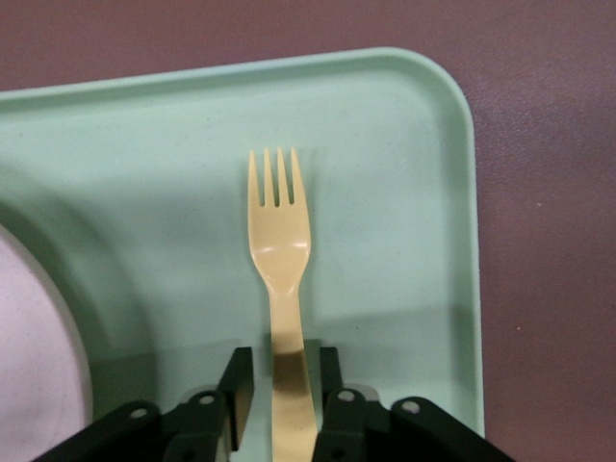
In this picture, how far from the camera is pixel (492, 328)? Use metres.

0.163 metres.

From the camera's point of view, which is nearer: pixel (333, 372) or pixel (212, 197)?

Pixel (333, 372).

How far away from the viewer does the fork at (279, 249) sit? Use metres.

0.150 metres.

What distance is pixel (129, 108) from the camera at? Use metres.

0.153 metres.

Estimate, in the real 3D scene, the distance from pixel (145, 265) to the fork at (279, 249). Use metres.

0.060 metres.

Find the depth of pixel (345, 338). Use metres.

0.163 metres.

